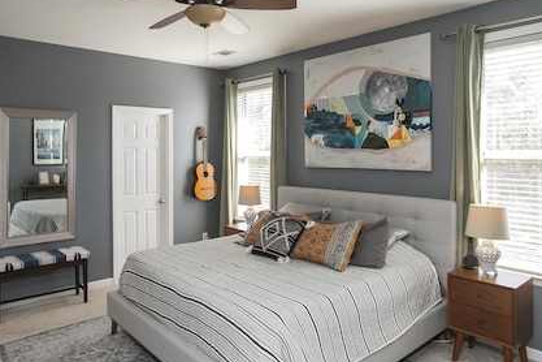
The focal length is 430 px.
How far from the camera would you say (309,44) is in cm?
460

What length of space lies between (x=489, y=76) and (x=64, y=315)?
4270mm

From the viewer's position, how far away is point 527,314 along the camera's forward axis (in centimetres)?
312

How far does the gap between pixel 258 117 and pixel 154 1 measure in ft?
8.17

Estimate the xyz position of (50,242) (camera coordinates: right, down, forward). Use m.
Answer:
(-2.36, 0.65, 4.51)

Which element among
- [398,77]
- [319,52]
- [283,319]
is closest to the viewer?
[283,319]

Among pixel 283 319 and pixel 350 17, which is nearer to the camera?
pixel 283 319

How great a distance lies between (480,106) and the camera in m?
3.39

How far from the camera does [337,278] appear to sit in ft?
9.69

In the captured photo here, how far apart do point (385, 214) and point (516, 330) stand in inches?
51.3

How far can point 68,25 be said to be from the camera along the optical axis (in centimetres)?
373

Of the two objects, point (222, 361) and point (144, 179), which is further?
point (144, 179)

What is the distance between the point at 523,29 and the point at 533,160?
965 mm

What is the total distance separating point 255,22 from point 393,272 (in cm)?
235

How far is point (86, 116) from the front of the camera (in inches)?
184

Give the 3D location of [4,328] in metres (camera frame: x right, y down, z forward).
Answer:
(-2.35, 1.29, 3.76)

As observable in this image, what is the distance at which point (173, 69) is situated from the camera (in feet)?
17.6

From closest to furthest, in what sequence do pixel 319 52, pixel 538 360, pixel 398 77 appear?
pixel 538 360 < pixel 398 77 < pixel 319 52

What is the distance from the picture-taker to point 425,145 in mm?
3766

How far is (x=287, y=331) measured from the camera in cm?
231

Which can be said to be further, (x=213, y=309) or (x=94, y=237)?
(x=94, y=237)

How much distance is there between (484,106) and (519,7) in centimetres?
76

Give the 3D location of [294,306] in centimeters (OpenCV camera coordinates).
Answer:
(12, 69, 247)
